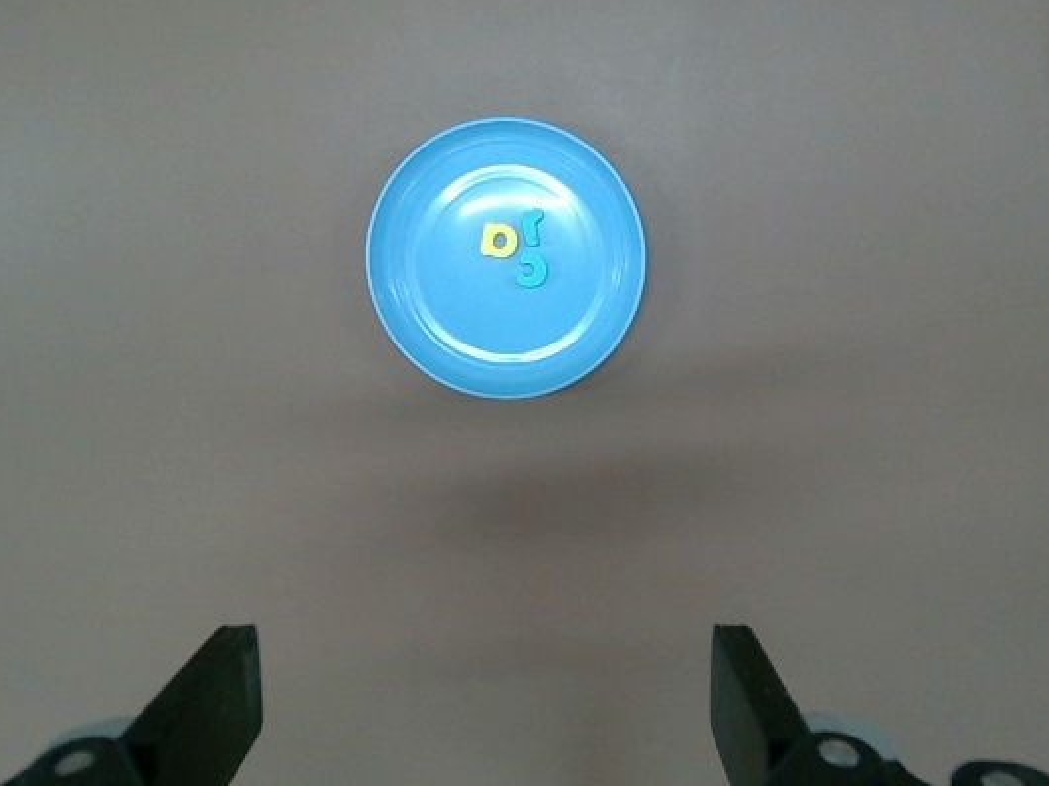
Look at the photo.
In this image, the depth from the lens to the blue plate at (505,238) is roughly 560mm.
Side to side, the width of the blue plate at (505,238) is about 198mm.
